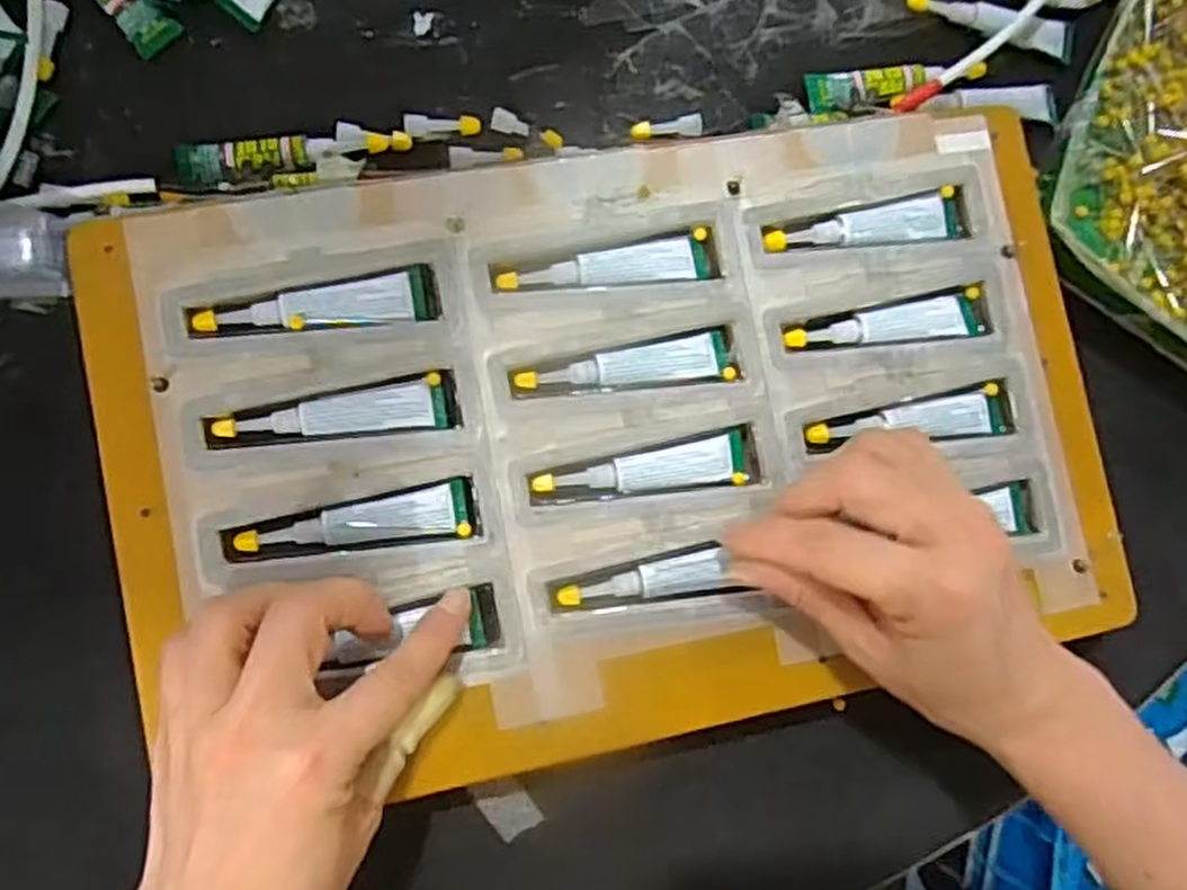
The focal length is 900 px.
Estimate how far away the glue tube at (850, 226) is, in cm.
37.1
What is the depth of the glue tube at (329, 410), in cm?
32.9
